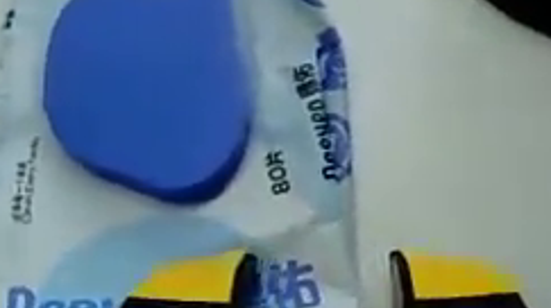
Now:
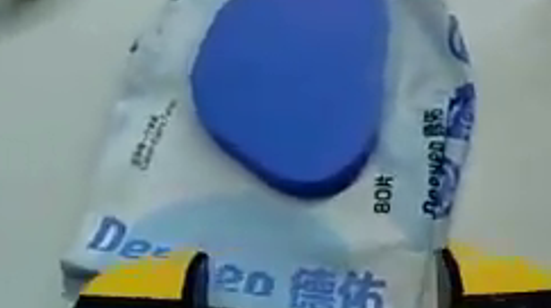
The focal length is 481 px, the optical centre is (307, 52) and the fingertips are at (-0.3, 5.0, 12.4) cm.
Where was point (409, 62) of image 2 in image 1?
[263, 25]
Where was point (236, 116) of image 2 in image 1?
[102, 136]
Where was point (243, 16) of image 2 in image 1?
[81, 25]
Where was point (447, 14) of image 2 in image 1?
out of view
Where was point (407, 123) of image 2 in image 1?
[278, 89]
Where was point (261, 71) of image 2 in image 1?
[114, 78]
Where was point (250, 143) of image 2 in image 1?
[124, 161]
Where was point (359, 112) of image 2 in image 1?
[225, 93]
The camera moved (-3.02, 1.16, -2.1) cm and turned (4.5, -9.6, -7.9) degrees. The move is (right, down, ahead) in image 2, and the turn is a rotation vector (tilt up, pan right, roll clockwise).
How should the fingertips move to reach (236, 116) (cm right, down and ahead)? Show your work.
In image 1: (102, 136)
Lens distortion: too large to triangulate
Estimated depth ≈ 17.3 cm
Right of the camera = (x - centre x) * depth / focal length = (236 - 307) * 17.3 / 481 = -2.6 cm
Down from the camera = (y - centre y) * depth / focal length = (116 - 52) * 17.3 / 481 = 2.3 cm
Offset = (right, down, depth) - fingertips = (-2.6, 2.3, 17.3) - (-0.3, 5.0, 12.4) = (-2.3, -2.7, 4.9) cm
Between the fingers? no
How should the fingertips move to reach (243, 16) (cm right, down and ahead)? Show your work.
In image 1: (81, 25)
Lens distortion: too large to triangulate
Estimated depth ≈ 20.3 cm
Right of the camera = (x - centre x) * depth / focal length = (243 - 307) * 20.3 / 481 = -2.7 cm
Down from the camera = (y - centre y) * depth / focal length = (16 - 52) * 20.3 / 481 = -1.5 cm
Offset = (right, down, depth) - fingertips = (-2.7, -1.5, 20.3) - (-0.3, 5.0, 12.4) = (-2.4, -6.5, 7.9) cm
Between the fingers? no
